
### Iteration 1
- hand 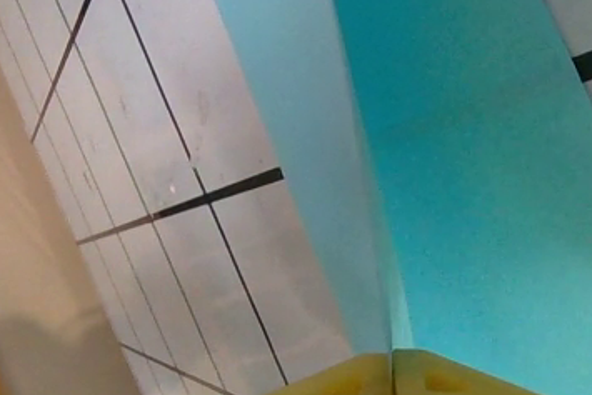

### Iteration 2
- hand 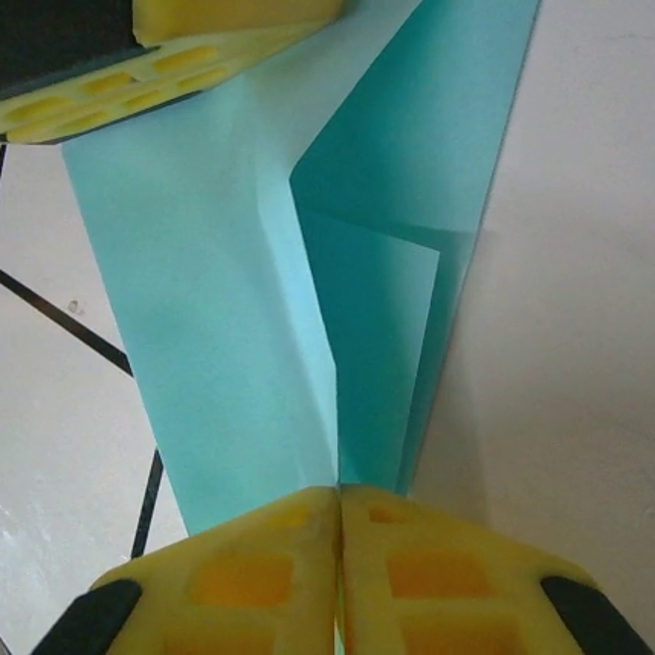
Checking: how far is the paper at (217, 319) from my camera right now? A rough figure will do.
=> The paper at (217, 319) appears at a camera distance of 12 centimeters.
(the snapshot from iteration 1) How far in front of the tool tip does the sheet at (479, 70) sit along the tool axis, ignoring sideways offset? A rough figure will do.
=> The approach-axis offset between the TCP and the sheet at (479, 70) is 4 centimeters.
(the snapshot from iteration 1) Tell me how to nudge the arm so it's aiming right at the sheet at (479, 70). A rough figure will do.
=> To center the sheet at (479, 70) on the tool axis, the gripper moves 2 centimeters right and 3 centimeters up.
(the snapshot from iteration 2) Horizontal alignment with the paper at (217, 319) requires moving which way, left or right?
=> To line up with the paper at (217, 319), the gripper must shift left.
